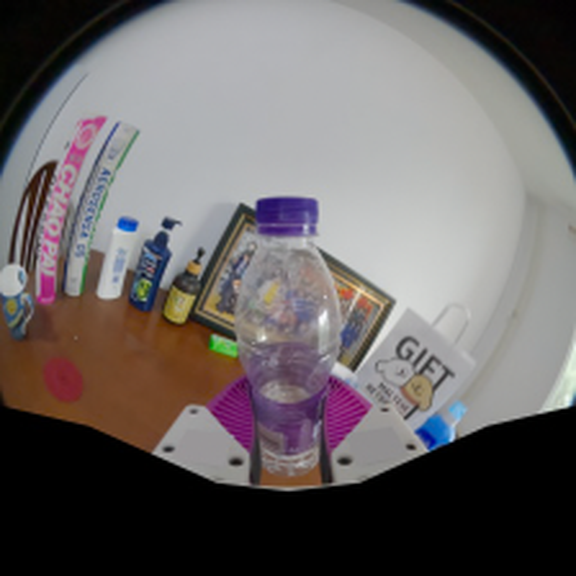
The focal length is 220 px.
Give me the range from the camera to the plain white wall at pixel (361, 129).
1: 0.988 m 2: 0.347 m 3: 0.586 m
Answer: 3: 0.586 m
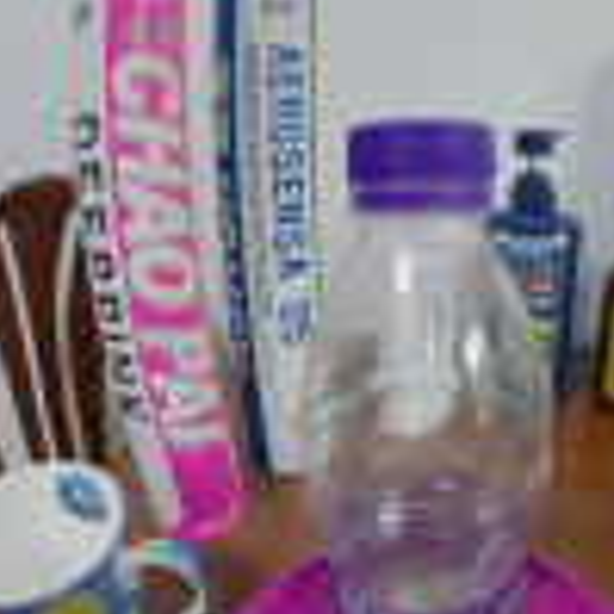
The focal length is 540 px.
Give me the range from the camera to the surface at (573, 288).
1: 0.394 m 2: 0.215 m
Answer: 1: 0.394 m
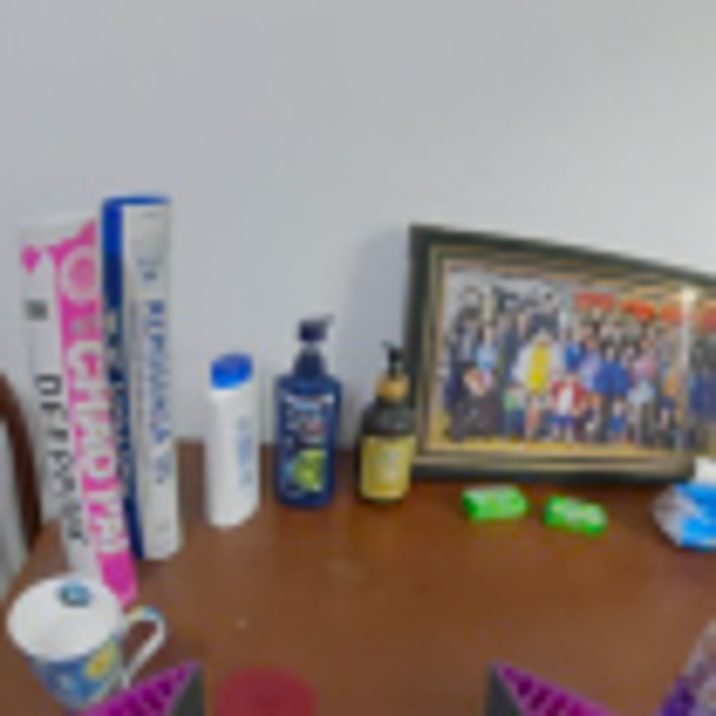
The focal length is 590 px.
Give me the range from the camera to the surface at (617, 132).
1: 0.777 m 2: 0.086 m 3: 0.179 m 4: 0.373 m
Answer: 1: 0.777 m
